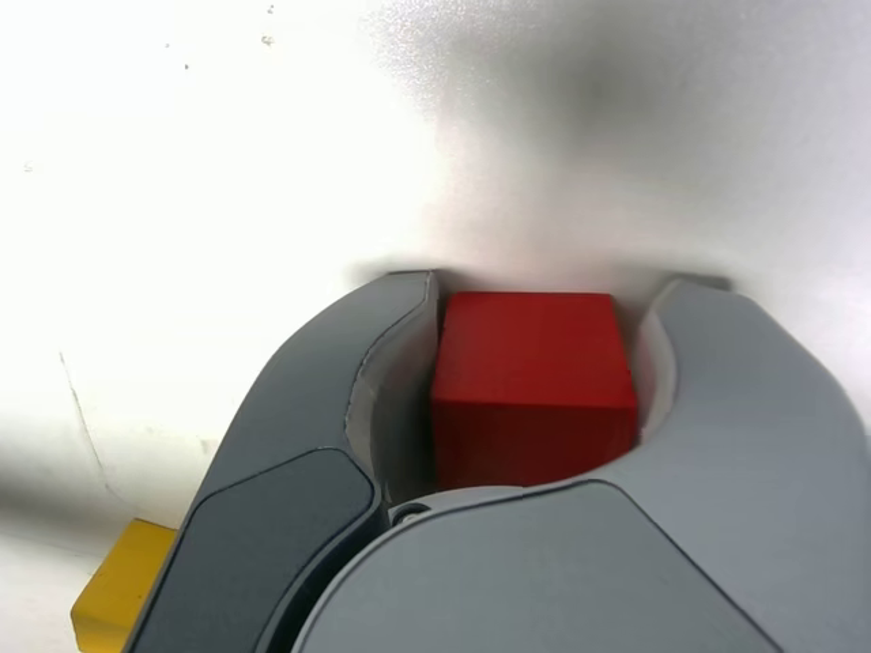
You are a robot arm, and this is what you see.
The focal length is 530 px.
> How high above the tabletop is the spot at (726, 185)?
0.0 centimetres
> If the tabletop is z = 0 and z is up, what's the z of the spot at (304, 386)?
5.4 centimetres
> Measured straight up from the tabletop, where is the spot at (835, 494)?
7.1 centimetres
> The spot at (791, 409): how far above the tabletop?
5.7 centimetres
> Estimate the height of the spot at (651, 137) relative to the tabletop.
0.0 centimetres
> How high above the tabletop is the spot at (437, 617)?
9.0 centimetres
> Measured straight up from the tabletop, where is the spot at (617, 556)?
8.2 centimetres
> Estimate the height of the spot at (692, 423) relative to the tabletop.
6.1 centimetres
